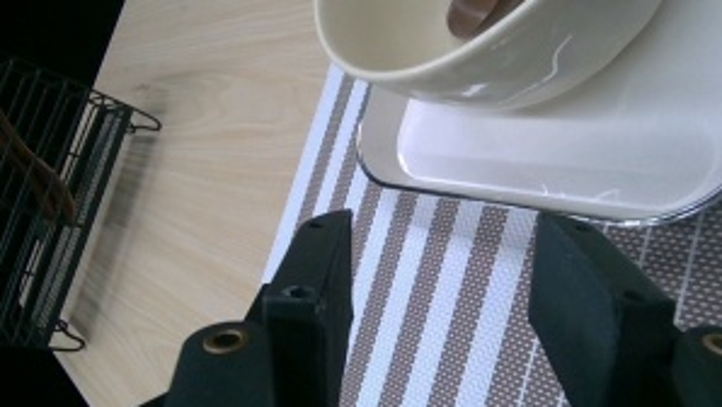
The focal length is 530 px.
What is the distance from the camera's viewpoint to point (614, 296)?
6.9 cm

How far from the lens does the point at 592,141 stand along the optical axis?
16.7 centimetres

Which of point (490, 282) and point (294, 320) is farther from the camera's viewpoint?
point (490, 282)

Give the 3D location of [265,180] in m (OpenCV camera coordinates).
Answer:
(-0.055, -0.013, 0.313)

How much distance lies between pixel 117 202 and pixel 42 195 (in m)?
0.062

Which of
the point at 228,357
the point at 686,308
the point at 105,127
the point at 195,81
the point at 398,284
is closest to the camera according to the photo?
the point at 228,357

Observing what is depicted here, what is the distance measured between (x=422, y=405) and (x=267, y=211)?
0.499 feet

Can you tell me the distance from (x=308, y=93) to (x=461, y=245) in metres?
0.152

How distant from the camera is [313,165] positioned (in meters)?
0.282

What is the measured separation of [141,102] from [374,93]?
36.5 centimetres

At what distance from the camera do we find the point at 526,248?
0.176 meters

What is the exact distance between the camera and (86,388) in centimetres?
41.8

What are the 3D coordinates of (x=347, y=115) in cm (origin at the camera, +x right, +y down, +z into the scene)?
(-0.6, -4.6, 27.4)

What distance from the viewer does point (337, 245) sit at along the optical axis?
9.1cm

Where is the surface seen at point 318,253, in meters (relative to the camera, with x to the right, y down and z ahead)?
(-0.007, 0.008, 0.087)

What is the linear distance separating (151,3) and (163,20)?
0.240ft

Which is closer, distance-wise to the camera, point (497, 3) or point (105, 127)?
point (497, 3)

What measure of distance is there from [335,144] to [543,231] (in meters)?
0.188

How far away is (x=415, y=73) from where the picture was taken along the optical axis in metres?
0.136

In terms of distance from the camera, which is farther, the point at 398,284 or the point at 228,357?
the point at 398,284

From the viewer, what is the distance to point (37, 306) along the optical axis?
0.505 m

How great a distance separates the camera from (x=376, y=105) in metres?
0.233

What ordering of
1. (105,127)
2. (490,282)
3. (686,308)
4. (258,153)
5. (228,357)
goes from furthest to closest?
(105,127)
(258,153)
(490,282)
(686,308)
(228,357)
